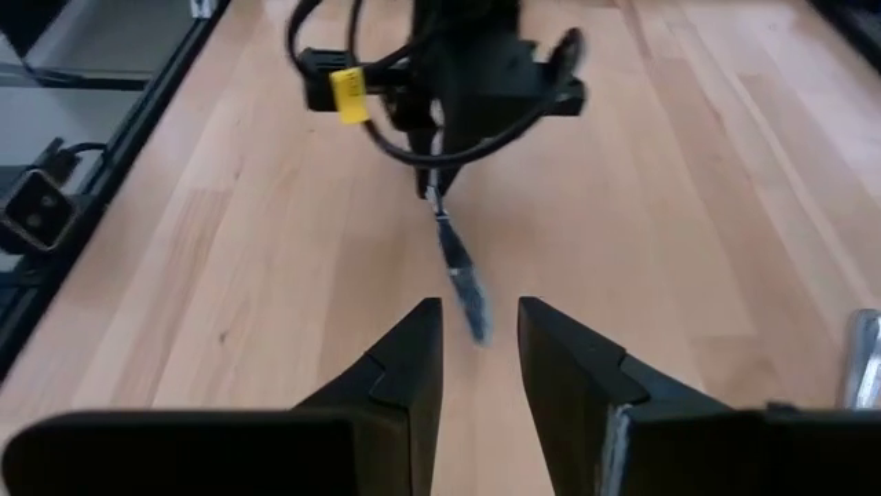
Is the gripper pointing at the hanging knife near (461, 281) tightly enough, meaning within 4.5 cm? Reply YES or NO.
NO
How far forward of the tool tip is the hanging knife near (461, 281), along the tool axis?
7.2 in along the approach axis.
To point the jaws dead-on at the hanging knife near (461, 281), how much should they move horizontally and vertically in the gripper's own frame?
The gripper should go 0.2 in to the right and 3.0 in down.
